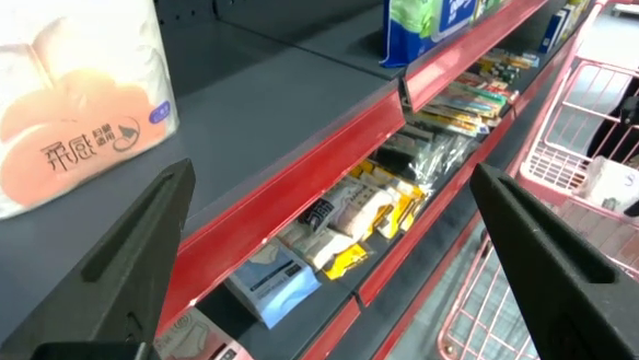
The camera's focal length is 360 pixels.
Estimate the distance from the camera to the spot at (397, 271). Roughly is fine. 109 cm.
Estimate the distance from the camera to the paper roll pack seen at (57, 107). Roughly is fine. 21 cm.
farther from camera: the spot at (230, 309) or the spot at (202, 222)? The spot at (230, 309).
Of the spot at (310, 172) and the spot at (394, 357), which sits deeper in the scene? The spot at (394, 357).
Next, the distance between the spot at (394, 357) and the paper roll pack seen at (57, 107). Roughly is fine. 102 cm.
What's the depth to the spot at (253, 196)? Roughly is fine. 26 cm.
